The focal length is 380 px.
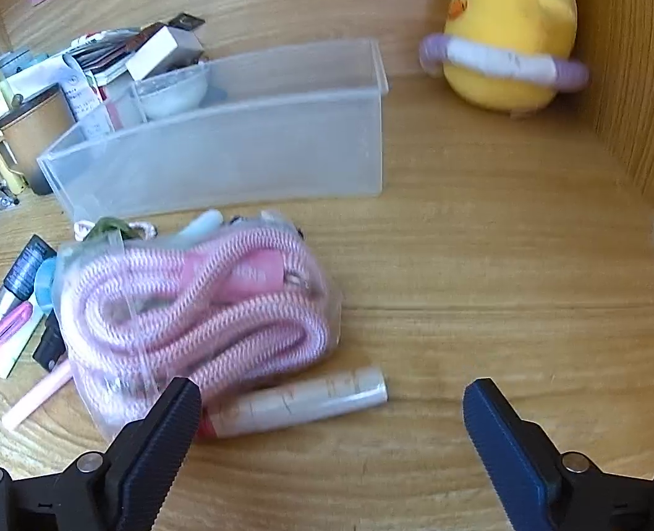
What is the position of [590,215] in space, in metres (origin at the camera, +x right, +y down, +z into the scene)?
(0.173, -0.035, 0.206)

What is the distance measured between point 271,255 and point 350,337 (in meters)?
0.051

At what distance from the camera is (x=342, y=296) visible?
188mm

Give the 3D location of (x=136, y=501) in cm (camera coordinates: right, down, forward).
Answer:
(-4.0, 4.8, 6.1)

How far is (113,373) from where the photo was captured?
116mm

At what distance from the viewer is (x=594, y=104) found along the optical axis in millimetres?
274

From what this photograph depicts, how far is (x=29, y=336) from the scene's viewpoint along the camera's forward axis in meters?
0.195

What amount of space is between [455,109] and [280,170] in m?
0.207

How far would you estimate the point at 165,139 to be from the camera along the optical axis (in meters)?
0.219

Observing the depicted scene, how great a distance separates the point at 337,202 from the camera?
246mm

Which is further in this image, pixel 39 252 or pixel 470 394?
pixel 39 252

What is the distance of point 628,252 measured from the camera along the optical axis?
17.8 centimetres

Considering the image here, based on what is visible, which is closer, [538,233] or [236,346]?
[236,346]

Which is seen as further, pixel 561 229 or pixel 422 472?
pixel 561 229

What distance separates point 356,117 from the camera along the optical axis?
0.205m

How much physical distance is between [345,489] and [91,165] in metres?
0.259

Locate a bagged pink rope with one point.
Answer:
[202, 308]

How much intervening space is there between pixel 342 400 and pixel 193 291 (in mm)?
70
